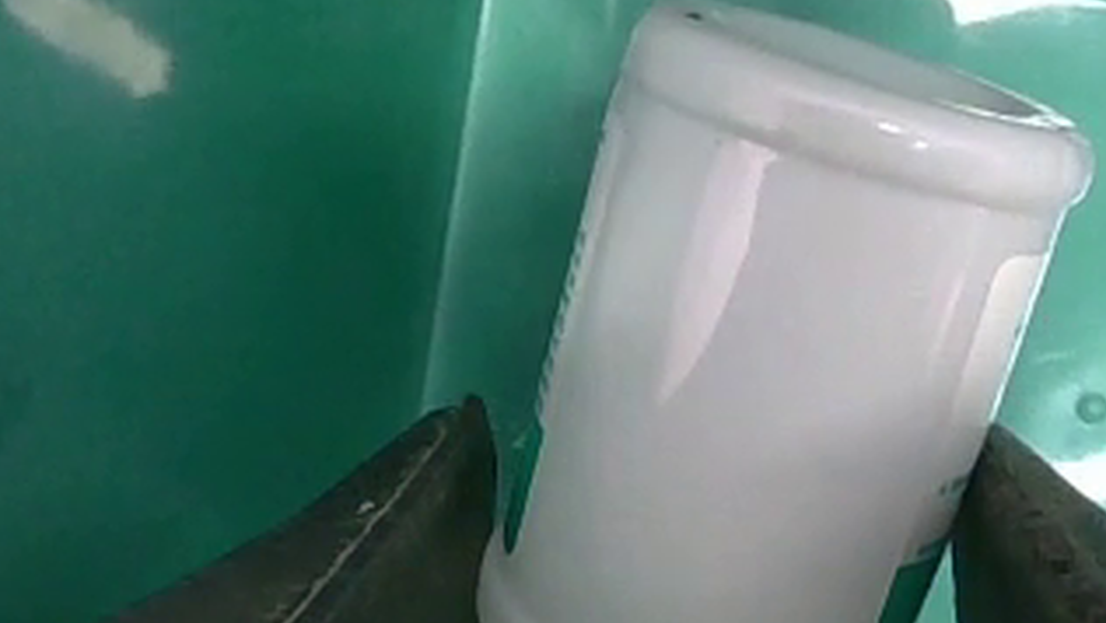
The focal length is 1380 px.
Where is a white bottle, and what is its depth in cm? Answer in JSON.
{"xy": [820, 215], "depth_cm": 10.9}
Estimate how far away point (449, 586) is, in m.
0.123
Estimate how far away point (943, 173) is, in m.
0.108
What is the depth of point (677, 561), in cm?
11.6
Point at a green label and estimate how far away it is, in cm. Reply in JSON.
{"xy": [908, 593], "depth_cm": 12.5}
